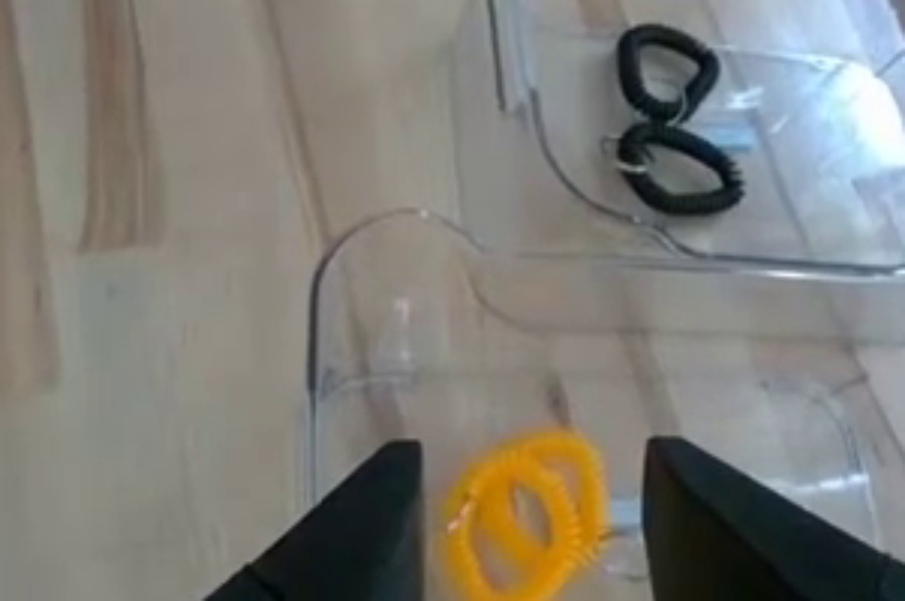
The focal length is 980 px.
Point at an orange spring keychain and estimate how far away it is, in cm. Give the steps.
Pixel: (530, 464)
Opposite edges: (452, 588), (597, 452)
Span in pixels = sqrt((597 - 452)**2 + (588 - 452)**2) = 199 px
Physical span ~ 7.2 cm
Distance = focal length * physical span / span in pixels = 980 * 7.2 / 199 = 35.5 cm
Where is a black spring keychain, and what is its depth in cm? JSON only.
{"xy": [656, 133], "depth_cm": 42.3}
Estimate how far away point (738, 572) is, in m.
0.082
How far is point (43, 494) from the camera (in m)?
0.312
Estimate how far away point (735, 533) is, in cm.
8.3
